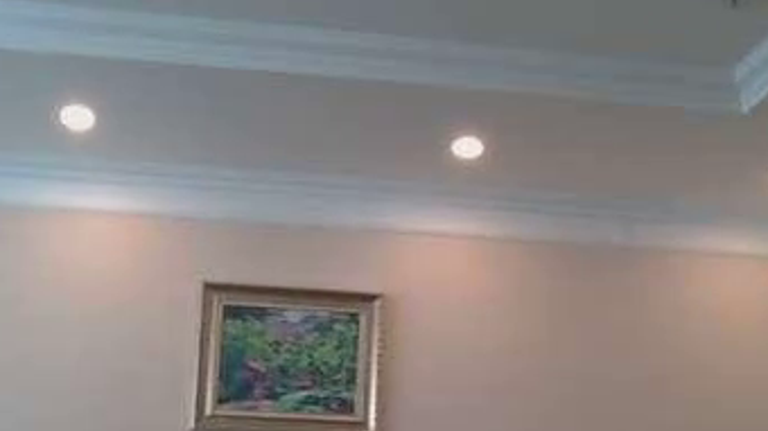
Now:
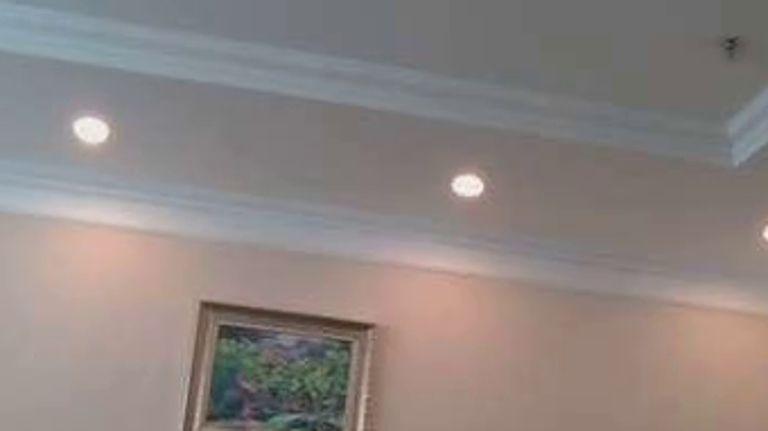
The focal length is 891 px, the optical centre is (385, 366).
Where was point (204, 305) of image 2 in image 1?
[207, 286]
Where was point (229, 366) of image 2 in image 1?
[236, 347]
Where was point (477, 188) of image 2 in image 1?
[477, 150]
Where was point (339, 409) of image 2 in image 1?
[351, 383]
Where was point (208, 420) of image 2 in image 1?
[220, 403]
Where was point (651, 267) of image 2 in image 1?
[660, 216]
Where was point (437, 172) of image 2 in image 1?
[435, 137]
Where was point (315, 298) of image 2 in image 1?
[318, 272]
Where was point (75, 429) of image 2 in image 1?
[88, 421]
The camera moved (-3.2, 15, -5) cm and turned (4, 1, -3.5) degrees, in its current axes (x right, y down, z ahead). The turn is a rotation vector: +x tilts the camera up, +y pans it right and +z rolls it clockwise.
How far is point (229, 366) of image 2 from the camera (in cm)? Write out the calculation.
Same point in image 1: (236, 347)
Lens distortion: small
Without the rotation = (236, 347) rotated by (-4, -1, 3.5) degrees = (219, 400)
Shift in y = 400 - 366 = 34 px
Pixels from centre = 400 - 366 = 34 px
Depth = (focal length * move down - pixels from centre * move ahead) / shift = (891 * 15 - 34 * (-5)) / 34 = (13365 - (-170)) / 34 = 13535 / 34 = 398.1 cm
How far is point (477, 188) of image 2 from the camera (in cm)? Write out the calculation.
Same point in image 1: (477, 150)
Lens distortion: small
Without the rotation = (477, 150) rotated by (-4, -1, 3.5) degrees = (471, 221)
Shift in y = 221 - 188 = 33 px
Pixels from centre = 221 - 366 = -145 px
Depth = (focal length * move down - pixels from centre * move ahead) / shift = (891 * 15 - (-145) * (-5)) / 33 = (13365 - 725) / 33 = 12640 / 33 = 383.0 cm
